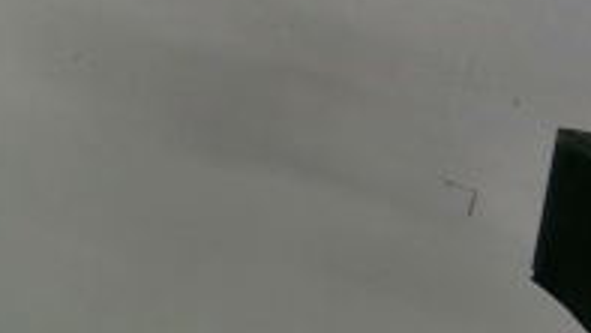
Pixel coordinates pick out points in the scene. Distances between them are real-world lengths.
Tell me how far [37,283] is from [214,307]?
4.3 cm

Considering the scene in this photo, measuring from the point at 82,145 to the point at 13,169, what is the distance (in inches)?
0.73

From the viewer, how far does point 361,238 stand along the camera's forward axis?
0.143 metres

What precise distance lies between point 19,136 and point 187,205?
42 mm

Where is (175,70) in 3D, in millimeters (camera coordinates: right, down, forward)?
(-26, -21, 137)

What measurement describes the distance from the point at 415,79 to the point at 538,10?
26 mm

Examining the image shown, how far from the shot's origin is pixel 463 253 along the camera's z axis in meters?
0.142

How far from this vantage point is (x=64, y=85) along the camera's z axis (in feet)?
0.457

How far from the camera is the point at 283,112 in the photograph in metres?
0.138

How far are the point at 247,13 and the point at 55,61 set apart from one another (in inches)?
1.75

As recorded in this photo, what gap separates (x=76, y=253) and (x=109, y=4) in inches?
2.27

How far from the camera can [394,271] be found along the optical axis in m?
0.144

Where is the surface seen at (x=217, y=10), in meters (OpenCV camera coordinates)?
(-0.016, -0.033, 0.134)

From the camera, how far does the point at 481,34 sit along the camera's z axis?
13.3cm

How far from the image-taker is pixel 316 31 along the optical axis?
0.441ft

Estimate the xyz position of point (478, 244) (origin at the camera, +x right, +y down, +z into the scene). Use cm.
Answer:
(3.6, 1.6, 14.2)

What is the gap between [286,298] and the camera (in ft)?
0.480

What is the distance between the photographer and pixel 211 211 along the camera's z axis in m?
0.143
